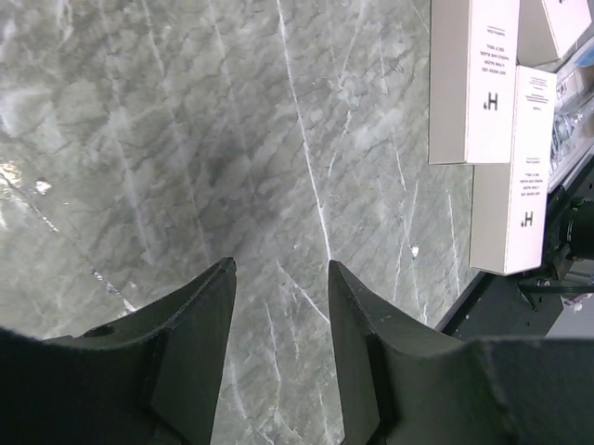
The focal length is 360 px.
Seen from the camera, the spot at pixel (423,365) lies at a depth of 4.4 cm.
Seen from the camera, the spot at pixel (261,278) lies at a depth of 22.1 cm.
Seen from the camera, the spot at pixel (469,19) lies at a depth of 24.2 cm.
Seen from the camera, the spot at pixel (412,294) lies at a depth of 28.9 cm.
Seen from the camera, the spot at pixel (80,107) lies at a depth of 16.5 cm.
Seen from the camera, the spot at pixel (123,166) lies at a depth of 17.6 cm.
